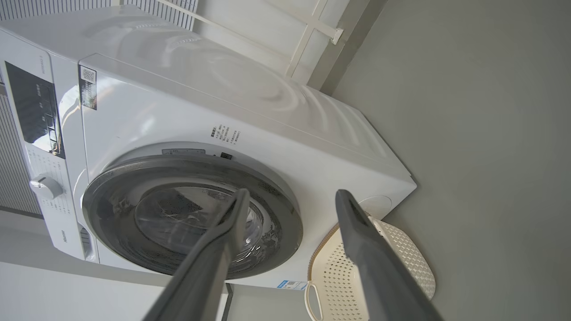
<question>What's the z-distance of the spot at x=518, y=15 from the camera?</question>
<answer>Looks like 43.6 cm.</answer>
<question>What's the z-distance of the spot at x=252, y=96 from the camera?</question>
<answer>Looks like 50.1 cm.</answer>
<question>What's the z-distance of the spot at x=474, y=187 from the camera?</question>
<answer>Looks like 44.8 cm.</answer>
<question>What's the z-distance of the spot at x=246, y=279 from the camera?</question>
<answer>Looks like 77.9 cm.</answer>
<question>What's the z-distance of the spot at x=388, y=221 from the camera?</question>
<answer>Looks like 62.9 cm.</answer>
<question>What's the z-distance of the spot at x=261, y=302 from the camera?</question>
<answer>Looks like 131.0 cm.</answer>
